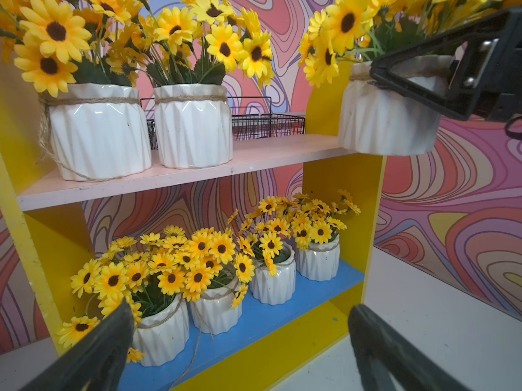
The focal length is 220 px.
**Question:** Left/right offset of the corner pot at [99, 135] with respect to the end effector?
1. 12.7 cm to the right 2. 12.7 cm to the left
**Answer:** 2

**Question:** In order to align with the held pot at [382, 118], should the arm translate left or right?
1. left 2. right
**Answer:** 2

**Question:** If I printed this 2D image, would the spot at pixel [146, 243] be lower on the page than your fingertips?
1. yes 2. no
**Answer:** 2

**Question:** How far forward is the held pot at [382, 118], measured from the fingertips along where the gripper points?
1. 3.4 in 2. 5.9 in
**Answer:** 2

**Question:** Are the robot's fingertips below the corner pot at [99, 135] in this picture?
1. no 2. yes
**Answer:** 2

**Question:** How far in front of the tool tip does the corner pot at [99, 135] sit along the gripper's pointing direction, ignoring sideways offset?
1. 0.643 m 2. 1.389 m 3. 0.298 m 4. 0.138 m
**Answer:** 4

